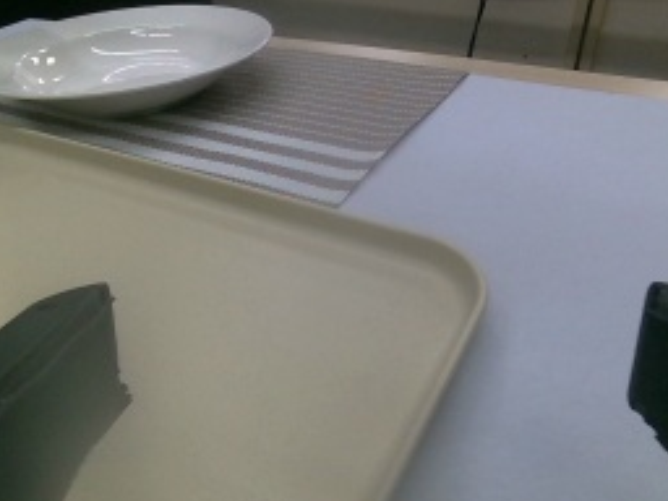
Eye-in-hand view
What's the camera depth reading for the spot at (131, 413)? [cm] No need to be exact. 17cm
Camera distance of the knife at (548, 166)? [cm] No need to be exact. can't see any knife
